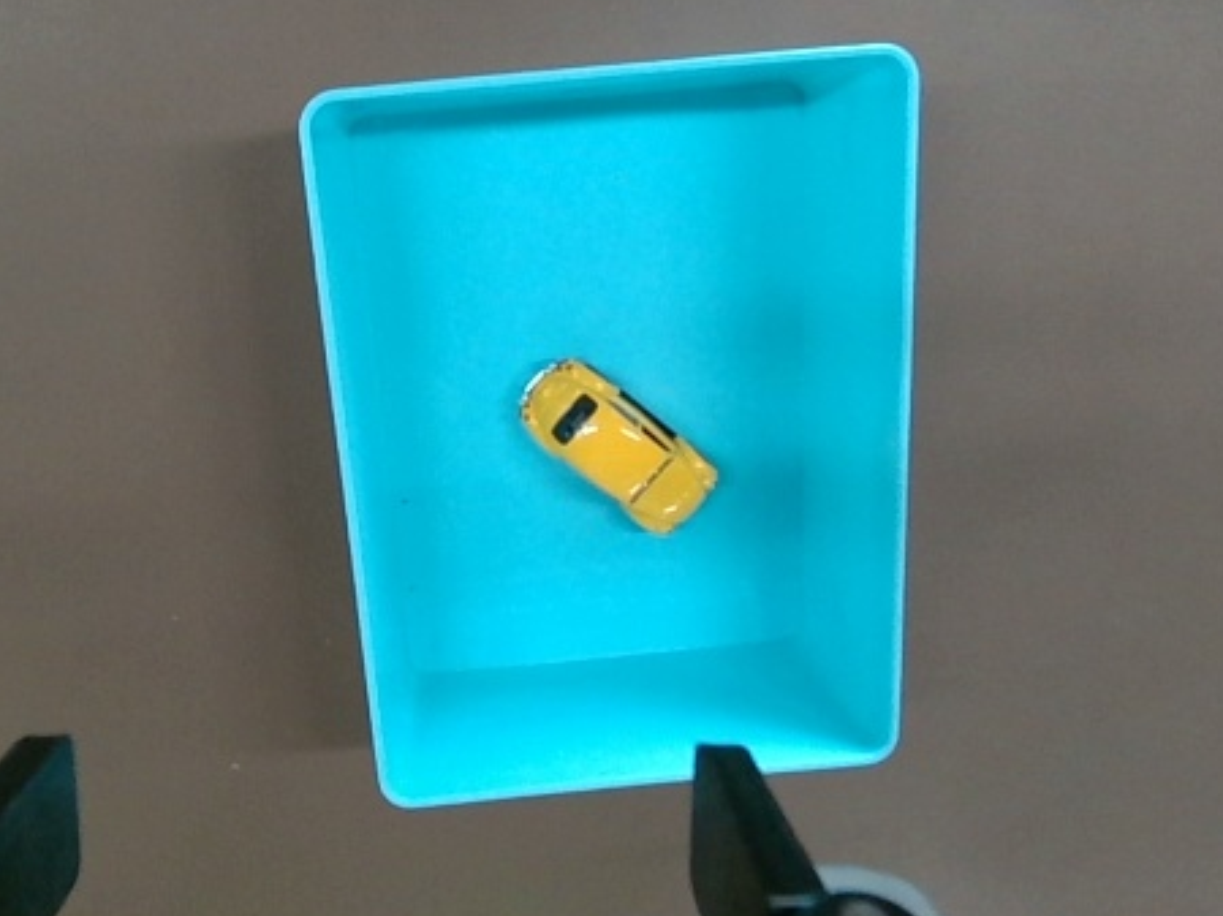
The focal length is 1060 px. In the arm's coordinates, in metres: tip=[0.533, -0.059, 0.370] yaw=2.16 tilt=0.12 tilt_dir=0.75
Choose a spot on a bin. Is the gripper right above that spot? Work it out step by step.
Bin: at (341, 433)
Spot straight below the gripper: (419, 328)
Error right in the picture ≈ -0.032 m
Error up in the picture ≈ -0.024 m
Picture right, in the arm's axes = (cos(yaw), sin(yaw)) = (cos(2.16), sin(2.16)) = (-0.556, 0.831)
Picture up, in the arm's axes = (-sin(yaw), cos(yaw)) = (-0.831, -0.556)
Move = error right · picture right + error up · picture up = -0.032 · (-0.556, 0.831) + (-0.024) · (-0.831, -0.556) = (0.038, -0.013) m
New position = tip + move = (0.533, -0.059) + (0.038, -0.013) = (0.571, -0.072) m
Length of the move = √(0.038² + (-0.013)²) = 0.040 m
Lined up (within 0.02 m)? 0.040 ≥ 0.02, so no
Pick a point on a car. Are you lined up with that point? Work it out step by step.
Car: at (621, 449)
Spot straight below the gripper: (419, 328)
Error right in the picture ≈ 0.097 m
Error up in the picture ≈ -0.055 m
Picture right, in the arm's axes = (cos(yaw), sin(yaw)) = (cos(2.16), sin(2.16)) = (-0.556, 0.831)
Picture up, in the arm's axes = (-sin(yaw), cos(yaw)) = (-0.831, -0.556)
Move = error right · picture right + error up · picture up = 0.097 · (-0.556, 0.831) + (-0.055) · (-0.831, -0.556) = (-0.008, 0.111) m
New position = tip + move = (0.533, -0.059) + (-0.008, 0.111) = (0.525, 0.052) m
Length of the move = √((-0.008)² + 0.111²) = 0.111 m
Lined up (within 0.02 m)? 0.111 ≥ 0.02, so no
